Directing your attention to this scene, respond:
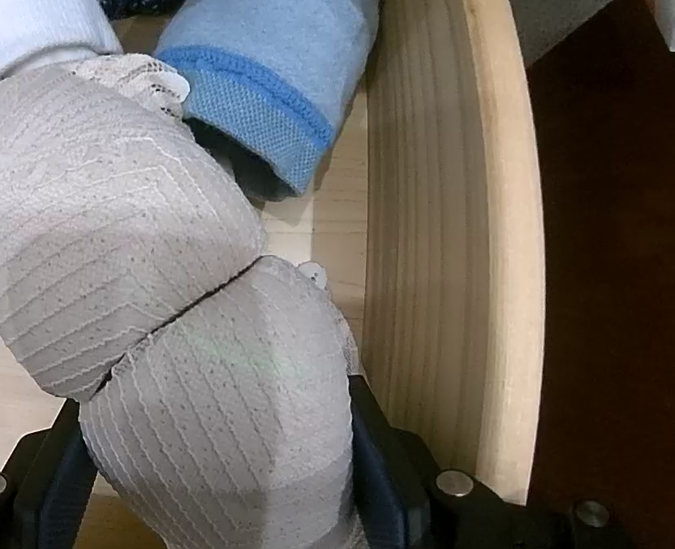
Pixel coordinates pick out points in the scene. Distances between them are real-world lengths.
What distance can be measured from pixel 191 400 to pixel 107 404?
0.050 feet

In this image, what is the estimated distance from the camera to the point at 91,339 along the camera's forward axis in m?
0.073

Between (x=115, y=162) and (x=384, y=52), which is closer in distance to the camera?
(x=115, y=162)

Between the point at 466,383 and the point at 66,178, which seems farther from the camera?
the point at 466,383

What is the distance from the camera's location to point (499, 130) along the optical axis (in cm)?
10.1

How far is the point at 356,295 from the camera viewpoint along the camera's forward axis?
167mm

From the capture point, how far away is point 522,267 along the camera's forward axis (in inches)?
3.87

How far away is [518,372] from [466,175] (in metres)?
0.045

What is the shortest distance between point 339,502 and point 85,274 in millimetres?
62

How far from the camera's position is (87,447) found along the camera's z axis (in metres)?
0.080

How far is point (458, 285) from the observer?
0.113 meters

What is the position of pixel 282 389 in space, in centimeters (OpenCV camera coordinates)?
(-0.9, 1.9, 8.0)

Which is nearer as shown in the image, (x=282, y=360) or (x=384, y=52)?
(x=282, y=360)

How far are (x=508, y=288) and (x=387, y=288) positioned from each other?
0.058 metres

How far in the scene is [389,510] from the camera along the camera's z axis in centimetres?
7.6

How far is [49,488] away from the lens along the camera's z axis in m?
0.064

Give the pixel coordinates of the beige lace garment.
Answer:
(157, 278)

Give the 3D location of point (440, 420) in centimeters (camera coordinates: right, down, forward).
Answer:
(2.6, 3.5, 11.5)
